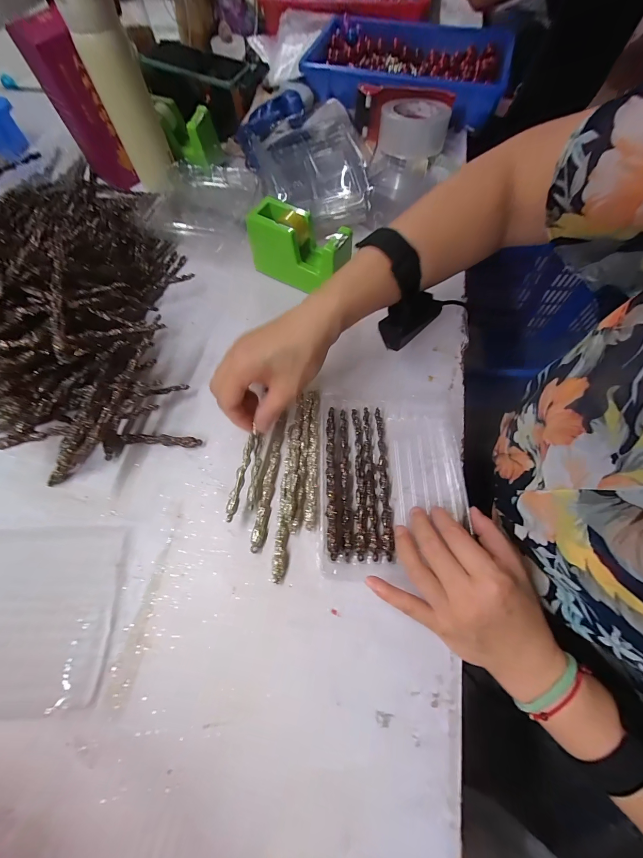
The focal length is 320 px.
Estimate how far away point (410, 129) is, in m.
0.512
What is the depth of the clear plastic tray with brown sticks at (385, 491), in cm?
32.1
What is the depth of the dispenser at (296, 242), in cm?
41.4
